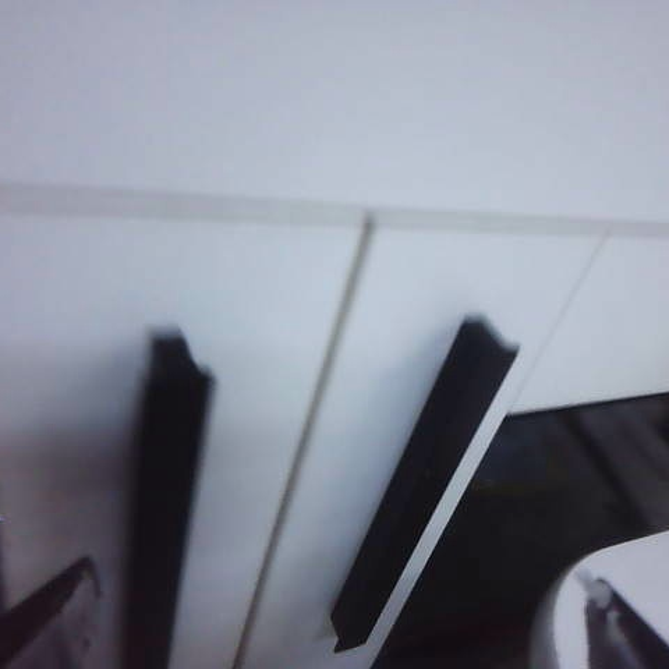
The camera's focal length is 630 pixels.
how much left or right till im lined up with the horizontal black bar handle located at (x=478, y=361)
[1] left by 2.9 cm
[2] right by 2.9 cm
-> 2
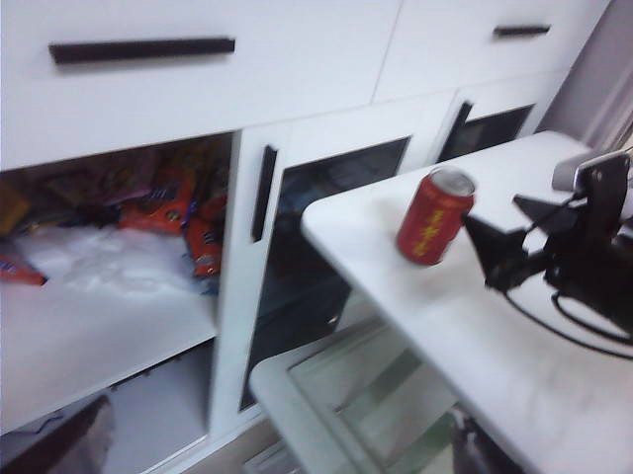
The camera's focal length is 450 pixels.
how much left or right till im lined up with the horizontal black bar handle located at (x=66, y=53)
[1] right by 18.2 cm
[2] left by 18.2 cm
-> 2
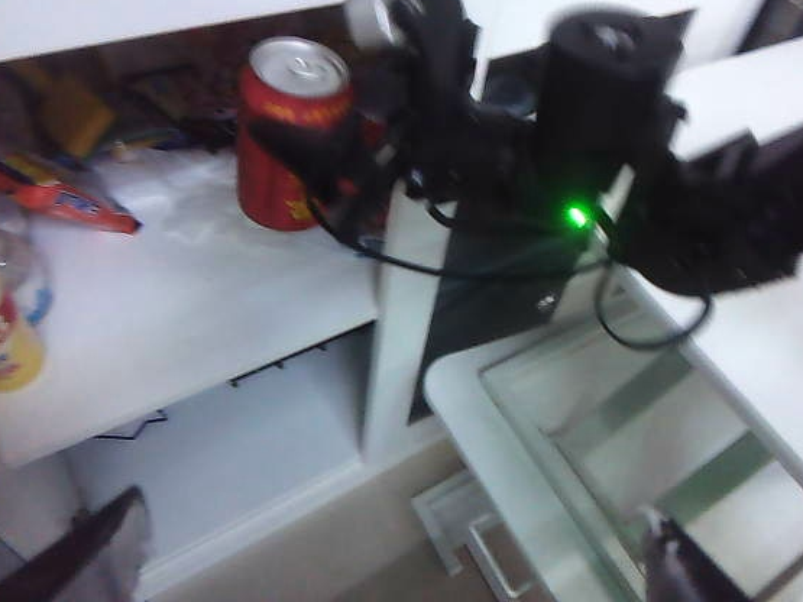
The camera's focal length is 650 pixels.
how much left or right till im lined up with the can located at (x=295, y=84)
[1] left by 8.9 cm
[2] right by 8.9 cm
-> 1
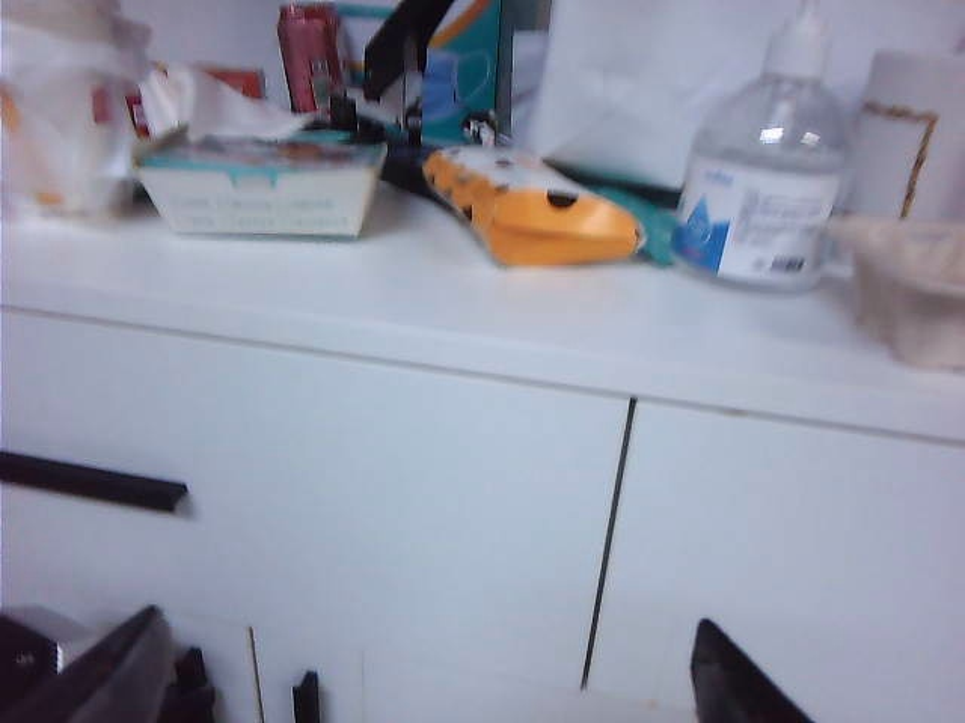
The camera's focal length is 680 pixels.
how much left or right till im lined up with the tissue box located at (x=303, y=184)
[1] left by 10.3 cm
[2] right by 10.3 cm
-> 1
